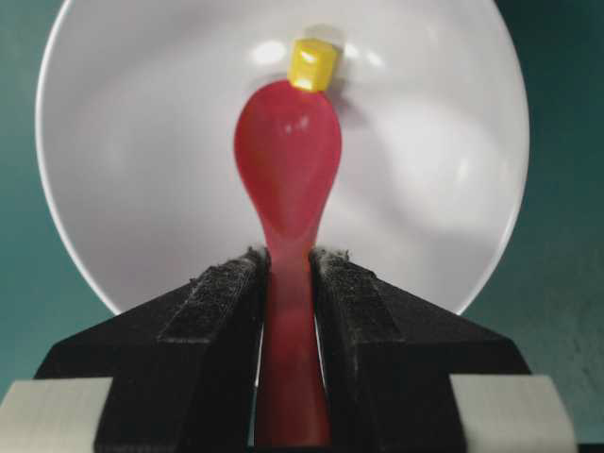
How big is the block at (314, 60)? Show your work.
Real span: about 1.8 cm
Opposite edges: (305, 90), (321, 39)
Span in pixels = sqrt((321 - 305)^2 + (90 - 39)^2) = 53 px
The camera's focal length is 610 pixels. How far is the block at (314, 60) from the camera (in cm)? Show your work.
Distance from the camera = focal length * real span / span in pixels = 610 * 1.8 / 53 = 20.7 cm
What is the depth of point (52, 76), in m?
0.194
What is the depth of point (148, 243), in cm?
22.5
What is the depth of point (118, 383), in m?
0.078
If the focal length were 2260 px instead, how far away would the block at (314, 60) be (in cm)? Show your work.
Distance from the camera = focal length * real span / span in pixels = 2260 * 1.8 / 53 = 76.8 cm
